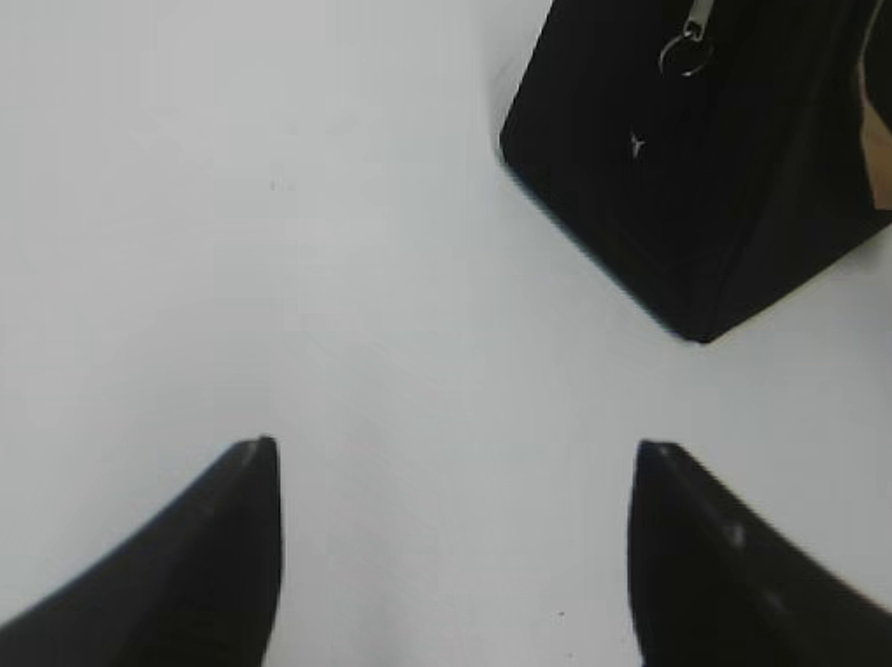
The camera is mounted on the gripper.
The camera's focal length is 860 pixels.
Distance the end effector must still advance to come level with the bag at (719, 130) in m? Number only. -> 0.238
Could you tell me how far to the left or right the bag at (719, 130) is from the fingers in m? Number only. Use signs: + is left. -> -0.105
